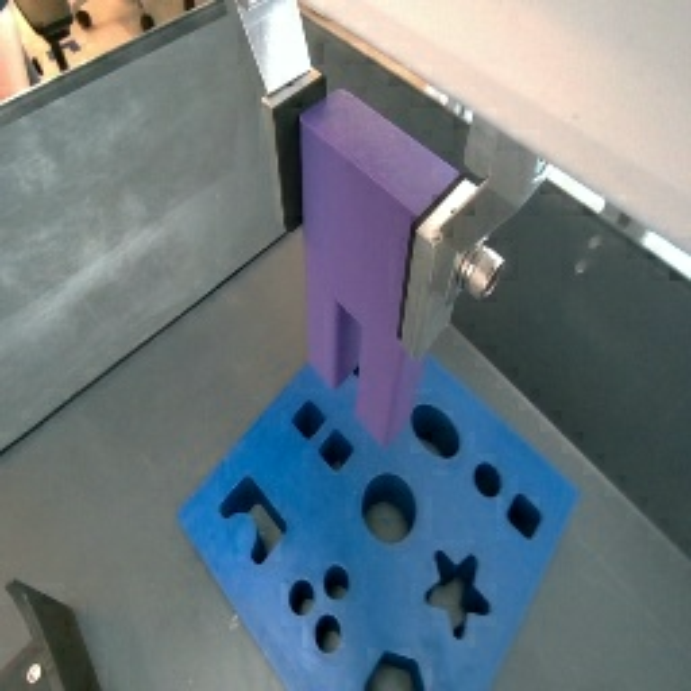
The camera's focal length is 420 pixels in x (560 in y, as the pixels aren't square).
**Question:** Give the depth of pixel x=589, y=668 relative to the camera.
a) 17.0 cm
b) 32.2 cm
**Answer:** b

**Question:** I'd like to know the distance between pixel x=533, y=292 and pixel x=152, y=662.
a) 19.9 cm
b) 9.8 cm
c) 81.6 cm
d) 40.3 cm
**Answer:** d

**Question:** what depth is pixel x=471, y=506 at
a) 33.0 cm
b) 53.9 cm
**Answer:** a

**Question:** Are the camera and pixel x=22, y=322 more than 90 cm apart?
a) No
b) Yes
**Answer:** a

**Question:** Could you check which is nearer to the camera, pixel x=152, y=662 or pixel x=52, y=236?
a) pixel x=152, y=662
b) pixel x=52, y=236
**Answer:** a

**Question:** Could you check which is nearer to the camera, pixel x=438, y=190 or pixel x=533, y=292?
a) pixel x=533, y=292
b) pixel x=438, y=190
**Answer:** b

